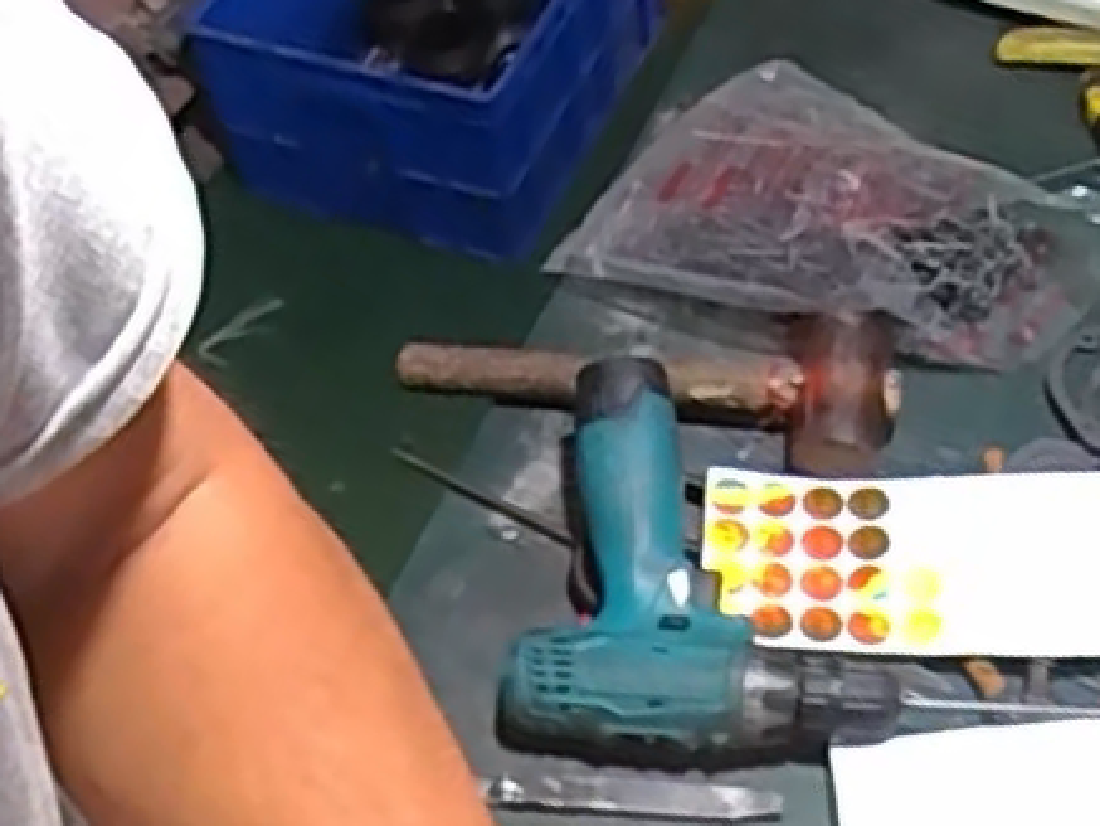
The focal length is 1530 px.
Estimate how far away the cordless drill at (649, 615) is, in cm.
76.3
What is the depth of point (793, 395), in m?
0.836
